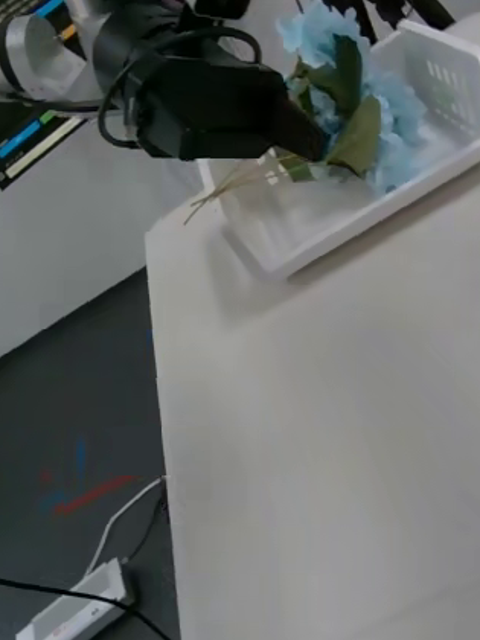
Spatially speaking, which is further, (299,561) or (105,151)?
(105,151)

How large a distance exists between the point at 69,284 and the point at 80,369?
0.514m

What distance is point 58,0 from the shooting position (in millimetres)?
1868

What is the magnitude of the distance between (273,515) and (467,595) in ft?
0.594

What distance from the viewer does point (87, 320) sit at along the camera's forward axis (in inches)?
111.27

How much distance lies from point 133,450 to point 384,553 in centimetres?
161.2

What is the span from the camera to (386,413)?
1.809 feet

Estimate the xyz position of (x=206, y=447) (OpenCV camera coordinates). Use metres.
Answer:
(-0.037, 0.138, 0.646)

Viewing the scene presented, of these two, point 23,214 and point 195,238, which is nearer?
point 195,238

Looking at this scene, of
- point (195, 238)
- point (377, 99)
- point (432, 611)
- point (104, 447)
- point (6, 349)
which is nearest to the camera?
point (432, 611)

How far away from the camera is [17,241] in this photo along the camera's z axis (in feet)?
8.733

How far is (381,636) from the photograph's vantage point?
0.418 metres

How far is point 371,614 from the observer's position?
431mm

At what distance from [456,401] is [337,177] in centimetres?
45.8

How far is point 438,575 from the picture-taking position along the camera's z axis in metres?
0.426

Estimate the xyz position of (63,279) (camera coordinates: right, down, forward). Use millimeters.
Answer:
(-840, -192, 2833)

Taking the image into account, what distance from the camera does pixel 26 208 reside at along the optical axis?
8.478 feet
